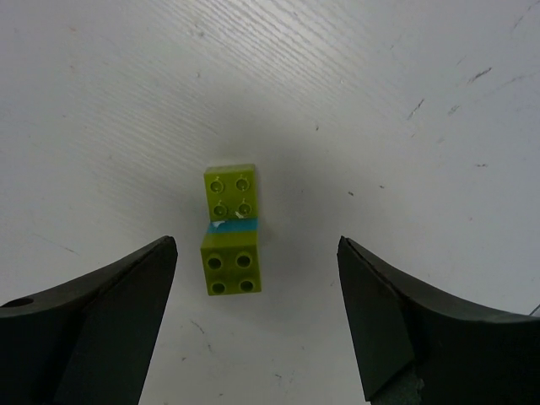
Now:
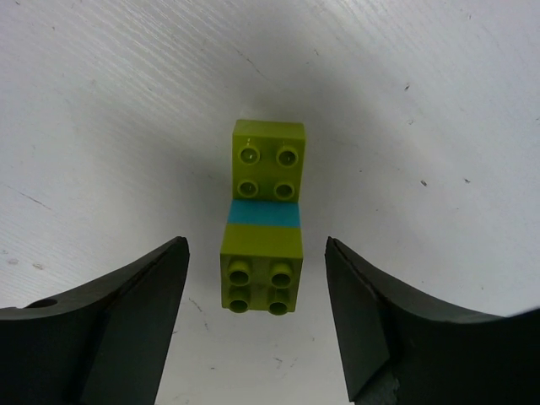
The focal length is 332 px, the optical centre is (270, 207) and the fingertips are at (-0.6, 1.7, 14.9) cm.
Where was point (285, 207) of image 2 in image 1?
[247, 220]
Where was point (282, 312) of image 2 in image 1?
[251, 291]
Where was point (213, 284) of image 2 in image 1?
[208, 300]
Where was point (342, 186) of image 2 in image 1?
[292, 205]
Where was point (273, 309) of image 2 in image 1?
[244, 288]
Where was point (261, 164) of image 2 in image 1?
[225, 191]
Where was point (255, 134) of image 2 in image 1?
[219, 172]
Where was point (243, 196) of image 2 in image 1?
[217, 217]
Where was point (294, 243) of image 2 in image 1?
[251, 238]
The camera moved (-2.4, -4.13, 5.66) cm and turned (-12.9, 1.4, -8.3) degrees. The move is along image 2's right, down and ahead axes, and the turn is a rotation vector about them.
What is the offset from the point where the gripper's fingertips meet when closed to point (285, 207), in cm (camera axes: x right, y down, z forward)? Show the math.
Same point in image 1: (247, 220)
Lens distortion: small
Without the rotation = (247, 220) rotated by (12.9, -1.4, 8.3) degrees = (242, 141)
Disparity in y = 141 - 207 = -66 px
Pixels from centre = 141 - 207 = -66 px
Depth = (focal length × move down - pixels from centre × move ahead) / disparity = (332 × (-4.13) - (-66) × 5.66) / (-66) = (-1371.16 - (-373.56)) / (-66) = -997.6 / (-66) = 15.1 cm
Right of the camera = (x - centre x) × depth / focal length = (285 - 270) × 15.1 / 332 = 0.7 cm
Down from the camera = (y - centre y) × depth / focal length = (207 - 207) × 15.1 / 332 = 0.0 cm
Offset = (right, down, depth) - fingertips = (0.7, 0.0, 15.1) - (-0.6, 1.7, 14.9) = (1.3, -1.7, 0.2) cm
Between the fingers? maybe
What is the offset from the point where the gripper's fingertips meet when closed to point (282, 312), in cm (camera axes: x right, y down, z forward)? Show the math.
Same point in image 1: (251, 291)
Lens distortion: small
Without the rotation = (251, 291) rotated by (12.9, -1.4, 8.3) degrees = (237, 211)
Disparity in y = 211 - 312 = -101 px
Pixels from centre = 211 - 207 = 4 px
Depth = (focal length × move down - pixels from centre × move ahead) / disparity = (332 × (-4.13) - 4 × 5.66) / (-101) = (-1371.16 - 22.64) / (-101) = -1393.8 / (-101) = 13.8 cm
Right of the camera = (x - centre x) × depth / focal length = (282 - 270) × 13.8 / 332 = 0.5 cm
Down from the camera = (y - centre y) × depth / focal length = (312 - 207) × 13.8 / 332 = 4.4 cm
Offset = (right, down, depth) - fingertips = (0.5, 4.4, 13.8) - (-0.6, 1.7, 14.9) = (1.1, 2.7, -1.1) cm
Between the fingers? maybe
